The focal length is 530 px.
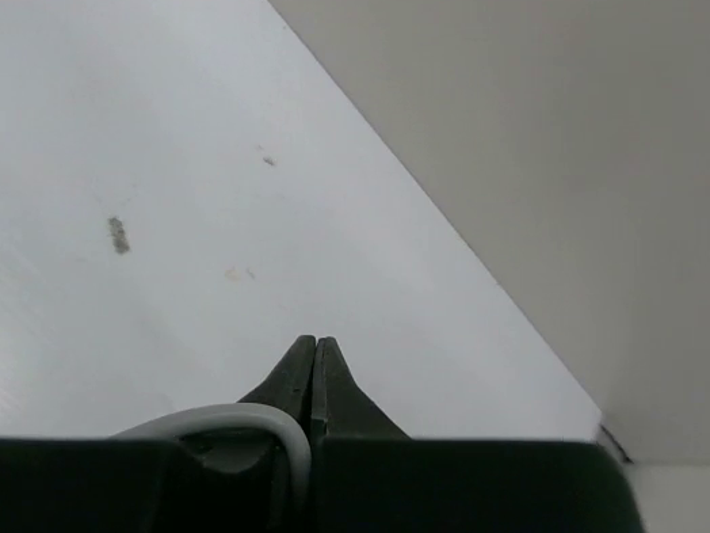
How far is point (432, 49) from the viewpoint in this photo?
0.514m

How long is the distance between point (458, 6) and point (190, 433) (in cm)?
48.2

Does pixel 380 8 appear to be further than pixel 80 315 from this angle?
Yes

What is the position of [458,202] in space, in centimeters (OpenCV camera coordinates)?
(11.9, -7.3, 61.9)

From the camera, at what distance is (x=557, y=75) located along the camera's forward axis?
1.524 ft

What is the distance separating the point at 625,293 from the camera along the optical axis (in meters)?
0.567

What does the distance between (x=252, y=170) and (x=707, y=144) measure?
0.388 m

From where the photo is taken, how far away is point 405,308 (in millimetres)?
571

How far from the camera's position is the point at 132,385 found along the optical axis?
0.395 m

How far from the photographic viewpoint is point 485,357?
0.618 metres

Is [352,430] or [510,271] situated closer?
[352,430]

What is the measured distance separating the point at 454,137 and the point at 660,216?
209 mm

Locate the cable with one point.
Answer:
[243, 417]

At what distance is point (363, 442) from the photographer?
3.4 cm

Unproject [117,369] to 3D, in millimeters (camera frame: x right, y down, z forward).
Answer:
(-180, 78, 392)

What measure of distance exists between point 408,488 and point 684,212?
0.533 meters

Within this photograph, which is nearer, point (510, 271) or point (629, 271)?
point (629, 271)

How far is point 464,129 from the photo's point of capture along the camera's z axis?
552mm
